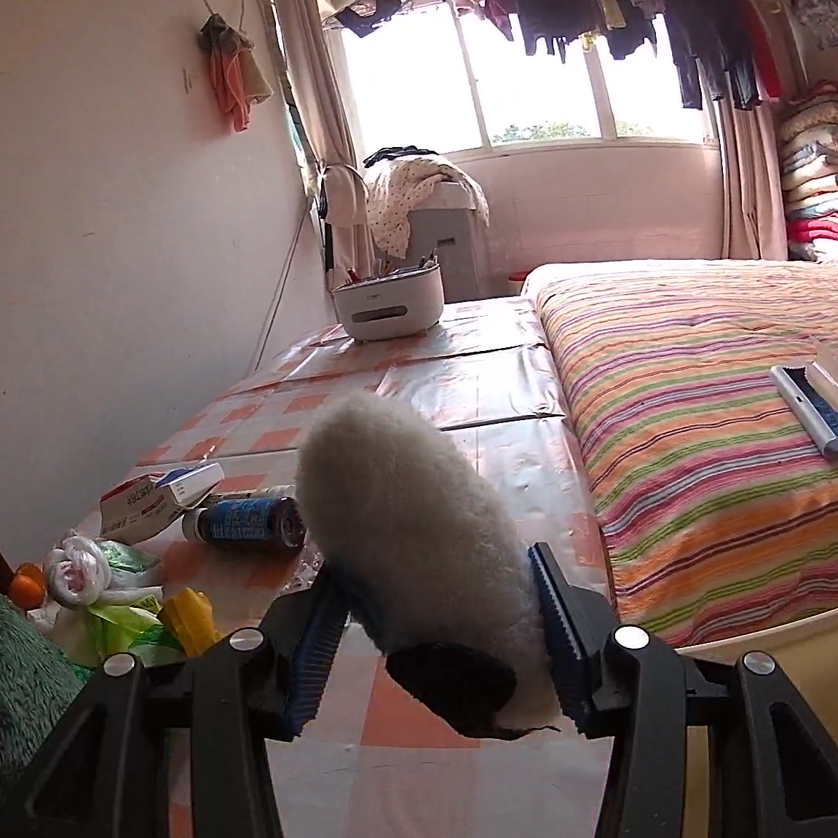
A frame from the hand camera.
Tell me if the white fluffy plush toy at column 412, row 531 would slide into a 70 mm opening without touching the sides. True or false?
true
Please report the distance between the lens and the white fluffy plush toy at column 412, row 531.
9.3 cm
